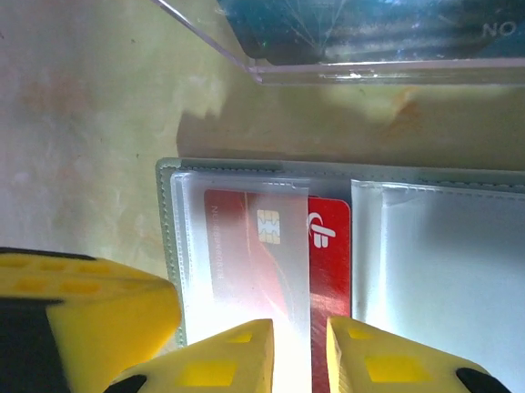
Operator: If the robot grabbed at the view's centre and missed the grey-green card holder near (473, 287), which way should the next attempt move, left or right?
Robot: right
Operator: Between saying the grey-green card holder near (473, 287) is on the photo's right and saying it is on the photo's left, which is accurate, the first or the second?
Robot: the first
